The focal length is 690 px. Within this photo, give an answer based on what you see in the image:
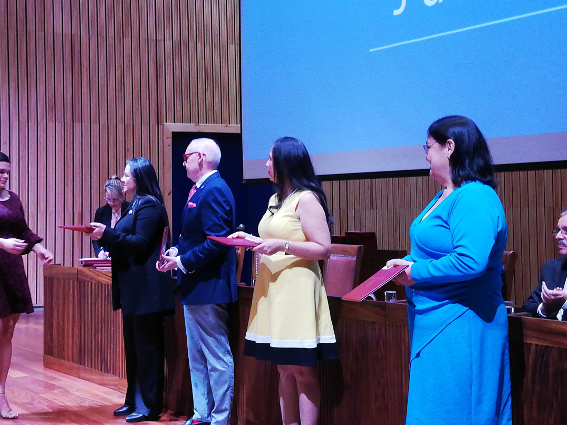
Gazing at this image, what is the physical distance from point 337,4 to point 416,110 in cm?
96

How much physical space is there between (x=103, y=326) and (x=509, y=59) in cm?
277

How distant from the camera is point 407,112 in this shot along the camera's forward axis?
4.24m

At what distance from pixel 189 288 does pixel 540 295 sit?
147cm

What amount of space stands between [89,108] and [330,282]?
5552 millimetres

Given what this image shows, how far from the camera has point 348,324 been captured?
269 cm

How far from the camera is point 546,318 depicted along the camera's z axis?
219 centimetres

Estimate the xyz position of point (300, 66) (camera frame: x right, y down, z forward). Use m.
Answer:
(0.12, -1.04, 4.89)

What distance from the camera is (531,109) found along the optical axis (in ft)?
11.9

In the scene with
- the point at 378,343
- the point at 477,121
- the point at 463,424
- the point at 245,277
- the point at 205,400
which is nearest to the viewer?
the point at 463,424

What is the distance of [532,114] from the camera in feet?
11.8

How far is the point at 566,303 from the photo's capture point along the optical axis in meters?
2.40

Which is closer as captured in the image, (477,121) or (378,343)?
(378,343)

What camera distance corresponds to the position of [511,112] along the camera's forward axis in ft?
12.2

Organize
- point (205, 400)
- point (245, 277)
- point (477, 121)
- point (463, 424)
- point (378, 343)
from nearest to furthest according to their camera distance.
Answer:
point (463, 424)
point (378, 343)
point (205, 400)
point (477, 121)
point (245, 277)

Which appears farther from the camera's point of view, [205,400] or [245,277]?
[245,277]

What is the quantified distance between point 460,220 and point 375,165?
8.80 feet

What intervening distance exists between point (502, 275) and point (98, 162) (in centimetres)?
564

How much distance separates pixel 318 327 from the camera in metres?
2.59

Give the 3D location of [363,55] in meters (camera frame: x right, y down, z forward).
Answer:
(0.51, -1.02, 4.45)

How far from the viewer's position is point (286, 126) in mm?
5039

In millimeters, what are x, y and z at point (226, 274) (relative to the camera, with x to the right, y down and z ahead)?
(-253, 273, 3026)
